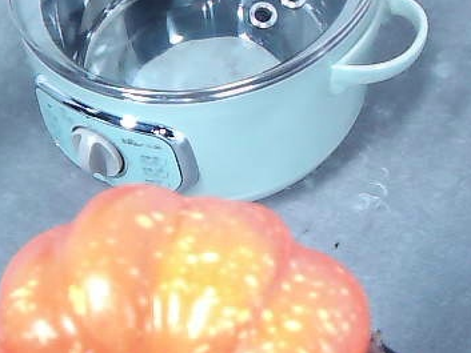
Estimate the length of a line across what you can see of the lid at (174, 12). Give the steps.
Actual span: about 21.9 cm
Opposite edges: (14, 12), (364, 12)
Span in the image = 364 - 14 = 350 px
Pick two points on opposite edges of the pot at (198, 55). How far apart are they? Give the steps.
Actual span: about 23.0 cm
Opposite edges: (31, 61), (412, 61)
Span in the image = 412 - 31 = 381 px
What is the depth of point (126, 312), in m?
0.089
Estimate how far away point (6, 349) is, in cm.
9.5
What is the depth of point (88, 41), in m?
0.477
